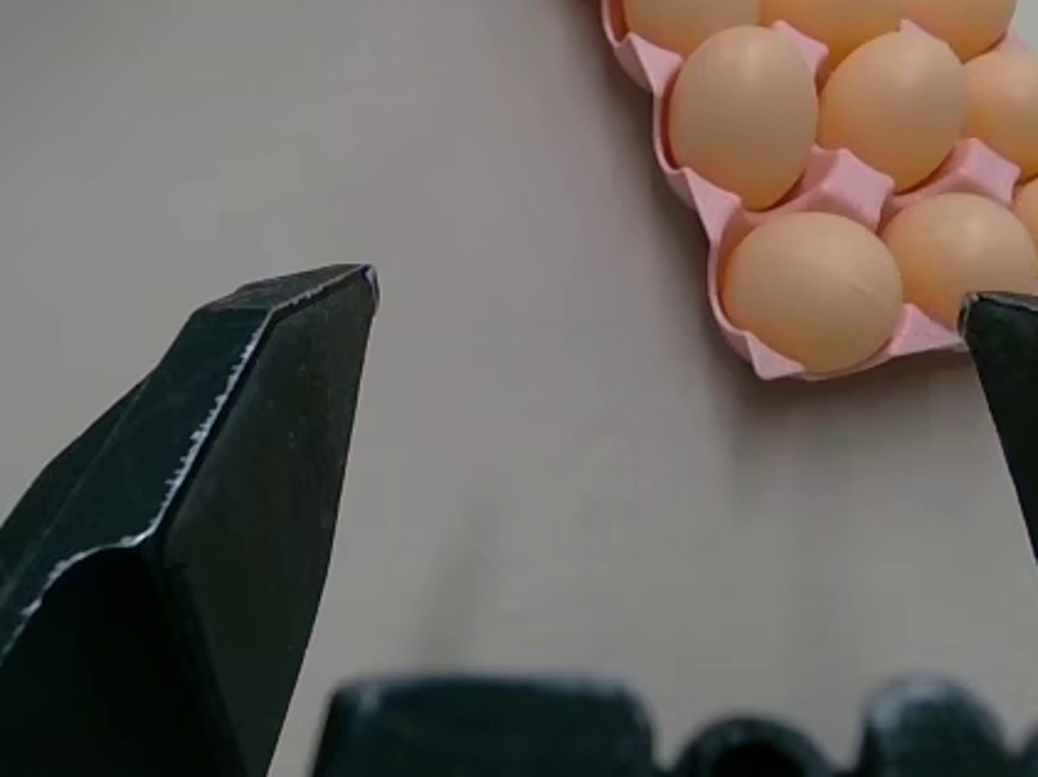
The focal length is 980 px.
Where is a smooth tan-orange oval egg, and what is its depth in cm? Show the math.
Location: (807, 282)
Endpoints: (742, 240), (888, 332)
Size in pixels = √((888 - 742)² + (332 - 240)²) = 173 px
True size ≈ 4.0 cm
Depth = focal length × true size / size in pixels = 980 × 4.0 / 173 = 22.7 cm
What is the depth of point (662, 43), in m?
0.273
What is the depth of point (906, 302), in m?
0.238
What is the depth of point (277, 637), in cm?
7.3
